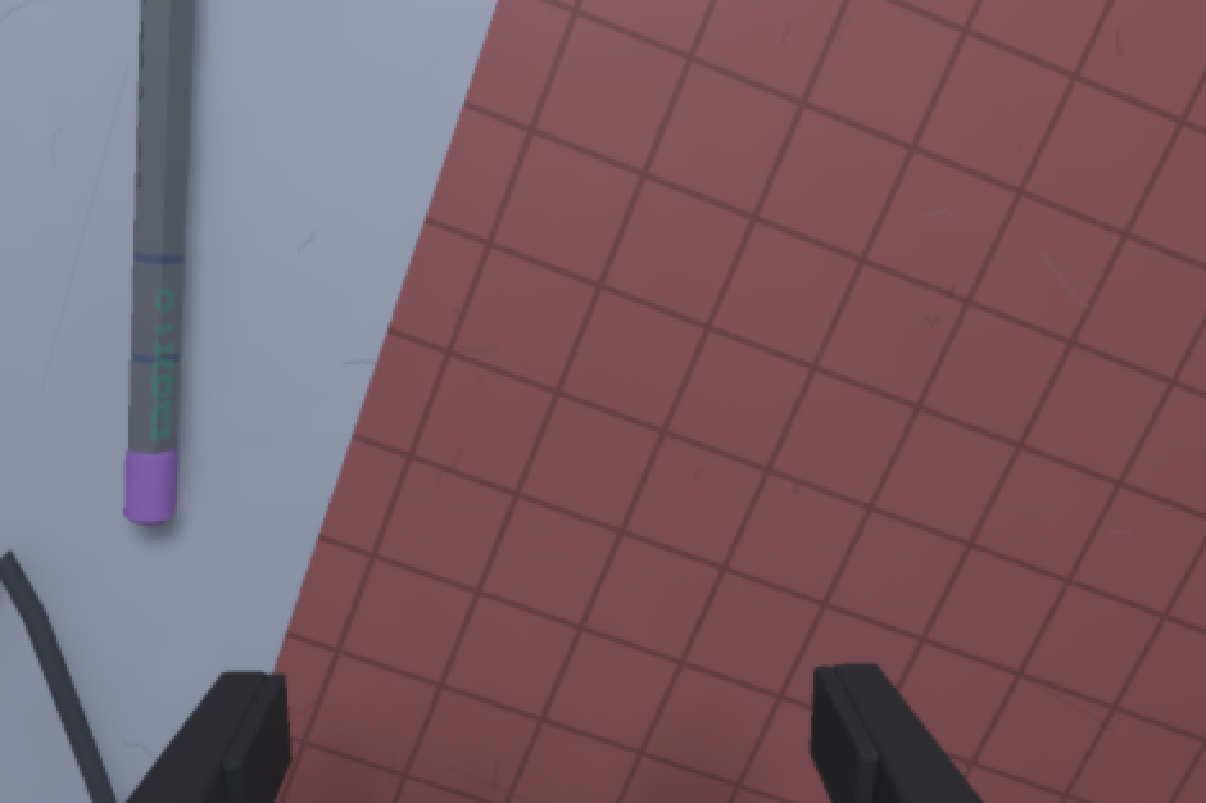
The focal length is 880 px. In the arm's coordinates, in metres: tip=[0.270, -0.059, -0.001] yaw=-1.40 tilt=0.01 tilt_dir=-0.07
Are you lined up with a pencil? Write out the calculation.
Pencil: pixel (160, 170)
Going straight down, the gripper lands at: (548, 496)
Error right in the image ≈ -0.063 m
Error up in the image ≈ 0.062 m
Image right, in the arm's axes = (cos(yaw), sin(yaw)) = (cos(-1.40), sin(-1.40)) = (0.170, -0.985)
Image up, in the arm's axes = (-sin(yaw), cos(yaw)) = (0.985, 0.170)
Move = error right × image right + error up × image up = -0.063 × (0.170, -0.985) + 0.062 × (0.985, 0.170) = (0.050, 0.073) m
New position = tip + move = (0.270, -0.059) + (0.050, 0.073) = (0.320, 0.014) m
Length of the move = √(0.050² + 0.073²) = 0.088 m
Lined up (within 0.02 m)? 0.088 ≥ 0.02, so no
